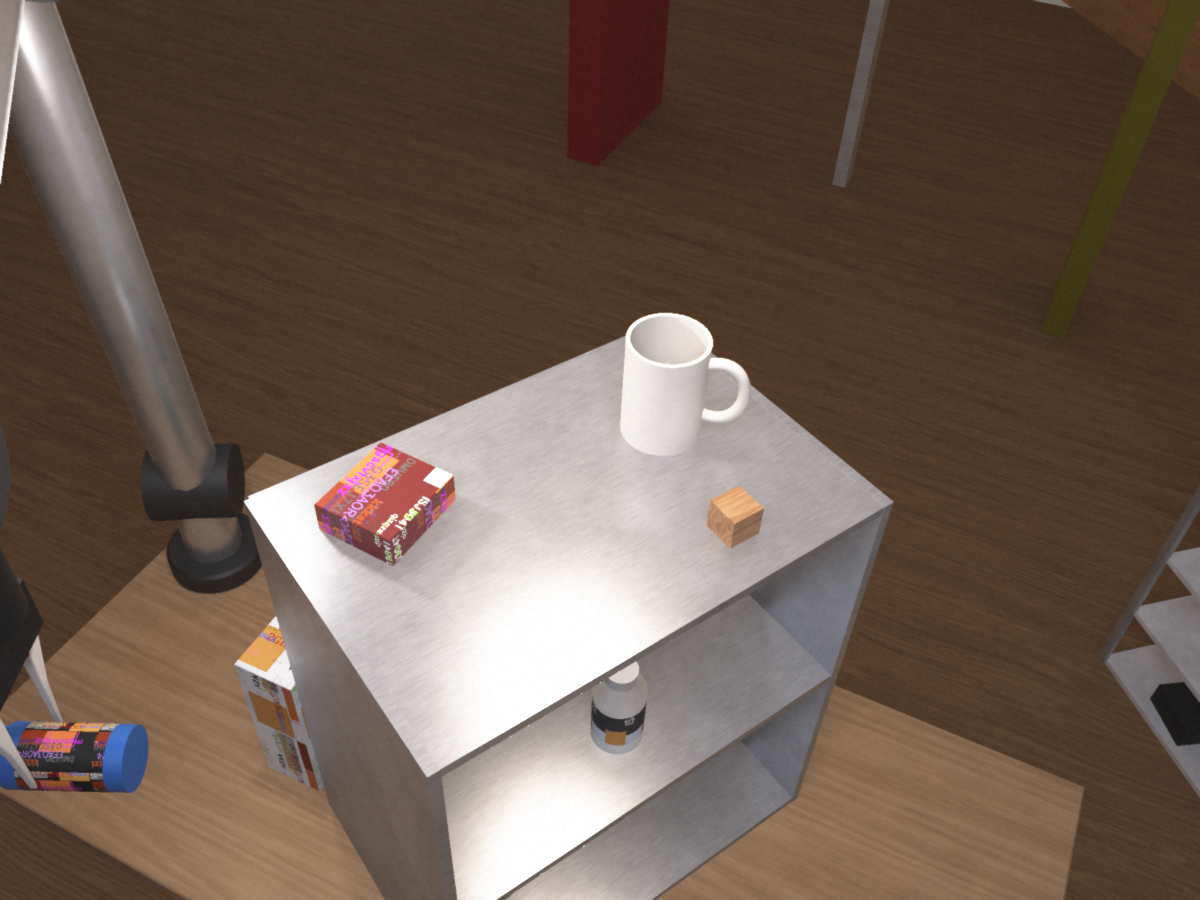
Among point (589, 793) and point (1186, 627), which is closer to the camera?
point (589, 793)

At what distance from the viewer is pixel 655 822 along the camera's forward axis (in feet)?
3.937

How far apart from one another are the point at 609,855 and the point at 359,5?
4.077 metres

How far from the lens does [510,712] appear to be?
0.742 meters

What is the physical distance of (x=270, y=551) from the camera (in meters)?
0.863

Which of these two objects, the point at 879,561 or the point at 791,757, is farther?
the point at 879,561

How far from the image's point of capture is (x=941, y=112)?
3.931 m

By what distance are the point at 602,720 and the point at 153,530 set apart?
1722mm

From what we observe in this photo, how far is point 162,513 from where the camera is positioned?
132.4 centimetres

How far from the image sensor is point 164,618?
4.547ft

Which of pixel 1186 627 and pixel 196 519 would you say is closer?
pixel 196 519

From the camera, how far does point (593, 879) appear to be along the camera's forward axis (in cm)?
115.1

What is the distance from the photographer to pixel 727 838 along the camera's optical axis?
46.83 inches

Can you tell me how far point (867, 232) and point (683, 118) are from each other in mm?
875

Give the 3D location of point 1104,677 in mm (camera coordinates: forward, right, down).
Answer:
(2187, 1013, 457)

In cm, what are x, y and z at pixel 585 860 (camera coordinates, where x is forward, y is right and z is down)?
(116.6, -1.6, 43.9)

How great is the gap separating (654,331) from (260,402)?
1.978 metres
